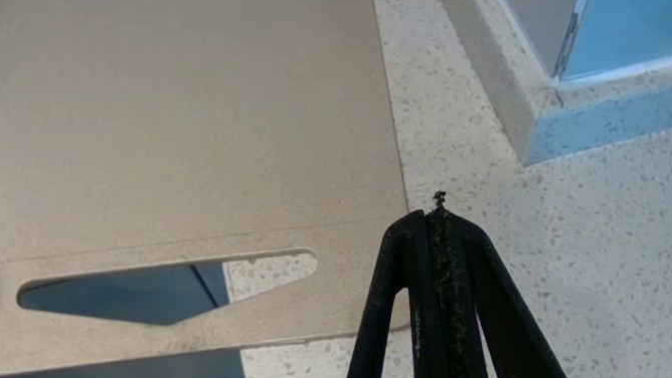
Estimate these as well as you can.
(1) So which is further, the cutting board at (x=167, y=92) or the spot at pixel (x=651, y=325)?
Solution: the cutting board at (x=167, y=92)
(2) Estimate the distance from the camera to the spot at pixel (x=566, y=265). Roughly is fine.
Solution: 31 cm
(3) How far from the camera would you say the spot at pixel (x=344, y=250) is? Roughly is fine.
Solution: 30 cm
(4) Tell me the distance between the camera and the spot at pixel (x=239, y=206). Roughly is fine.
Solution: 32 cm
